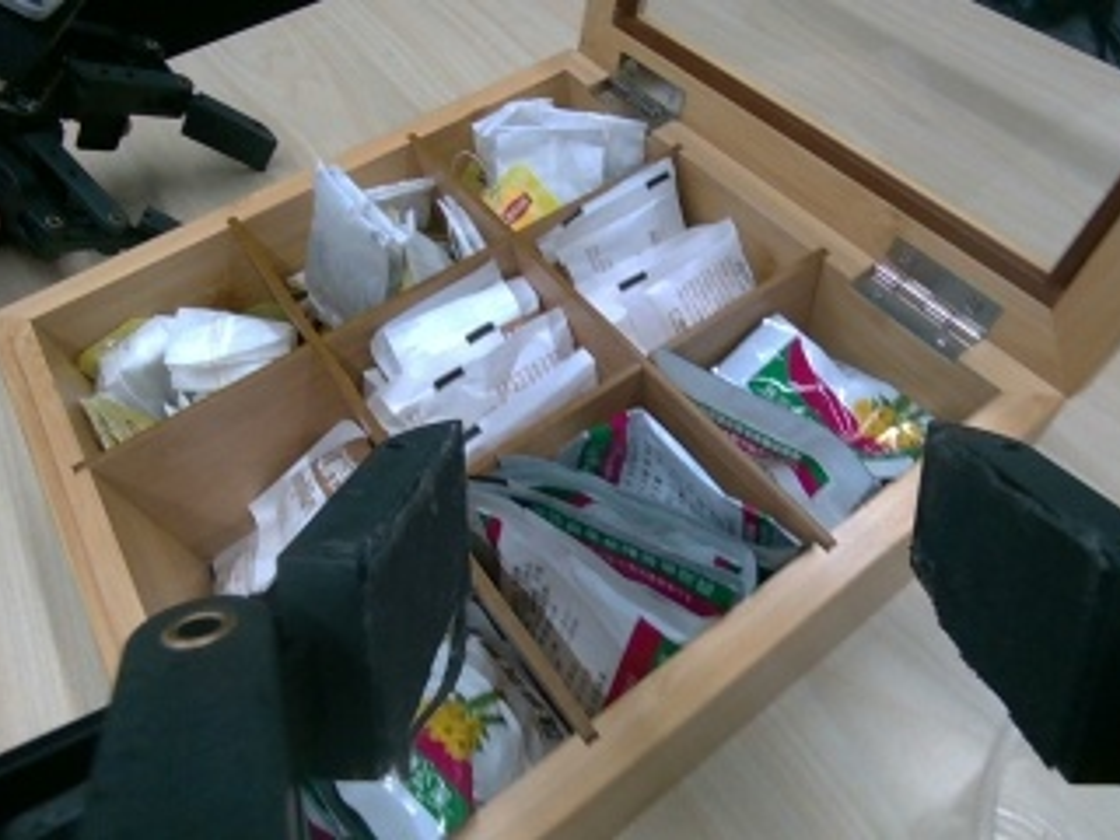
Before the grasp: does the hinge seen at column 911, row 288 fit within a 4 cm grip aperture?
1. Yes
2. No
1
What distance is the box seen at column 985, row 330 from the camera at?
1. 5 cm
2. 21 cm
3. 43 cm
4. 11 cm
2
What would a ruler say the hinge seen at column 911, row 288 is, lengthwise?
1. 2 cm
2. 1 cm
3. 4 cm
3
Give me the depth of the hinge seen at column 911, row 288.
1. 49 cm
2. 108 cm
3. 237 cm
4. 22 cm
4
